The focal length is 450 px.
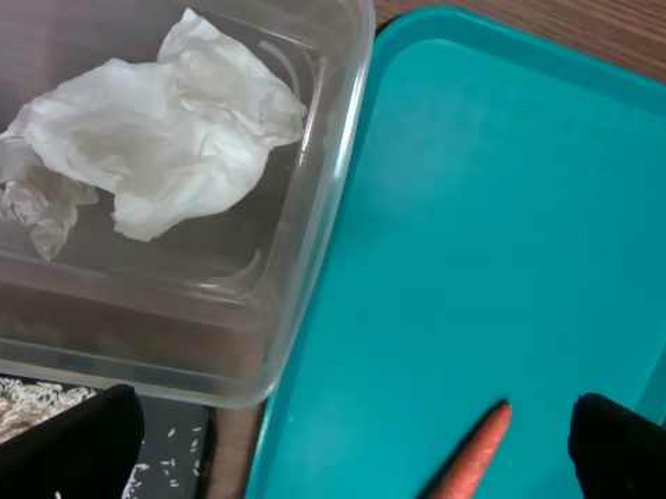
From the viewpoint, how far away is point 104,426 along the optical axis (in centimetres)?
8.4

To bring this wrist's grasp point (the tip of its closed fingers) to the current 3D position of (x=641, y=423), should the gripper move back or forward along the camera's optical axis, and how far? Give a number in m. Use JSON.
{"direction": "back", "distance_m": 0.022}

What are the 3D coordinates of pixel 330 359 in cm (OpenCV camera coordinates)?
(-0.1, 7.6, 31.1)

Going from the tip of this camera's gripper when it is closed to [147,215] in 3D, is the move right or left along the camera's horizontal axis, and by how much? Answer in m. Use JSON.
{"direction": "left", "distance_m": 0.099}

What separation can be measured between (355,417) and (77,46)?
288 millimetres

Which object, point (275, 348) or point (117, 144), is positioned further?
point (117, 144)

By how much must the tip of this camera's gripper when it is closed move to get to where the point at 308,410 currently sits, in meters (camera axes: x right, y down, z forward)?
(-0.021, 0.080, 0.225)

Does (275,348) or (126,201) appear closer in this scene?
(275,348)

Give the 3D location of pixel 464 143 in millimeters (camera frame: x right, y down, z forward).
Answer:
(83, -67, 280)

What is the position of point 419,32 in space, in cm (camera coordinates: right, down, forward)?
(5.0, -12.5, 25.7)

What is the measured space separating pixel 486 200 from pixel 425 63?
0.310ft

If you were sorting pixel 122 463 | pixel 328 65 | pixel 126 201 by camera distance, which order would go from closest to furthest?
pixel 122 463, pixel 126 201, pixel 328 65

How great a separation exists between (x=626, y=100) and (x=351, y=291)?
0.714 ft

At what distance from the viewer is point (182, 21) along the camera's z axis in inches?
9.51

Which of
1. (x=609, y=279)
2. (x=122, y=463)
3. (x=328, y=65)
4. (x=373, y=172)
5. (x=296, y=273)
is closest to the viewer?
(x=122, y=463)

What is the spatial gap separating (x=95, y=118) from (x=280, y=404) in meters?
0.208

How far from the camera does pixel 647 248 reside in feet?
1.015

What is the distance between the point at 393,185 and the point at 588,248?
14.9 cm

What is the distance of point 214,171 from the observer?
0.812 ft

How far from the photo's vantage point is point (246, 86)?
0.788ft

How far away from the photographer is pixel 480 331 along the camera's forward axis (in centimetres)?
31.5

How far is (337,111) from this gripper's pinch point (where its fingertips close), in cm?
12.0

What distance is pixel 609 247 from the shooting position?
307 mm

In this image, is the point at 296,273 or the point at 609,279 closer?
the point at 296,273

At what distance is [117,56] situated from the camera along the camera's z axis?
0.253m

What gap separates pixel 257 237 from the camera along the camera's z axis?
0.284 meters
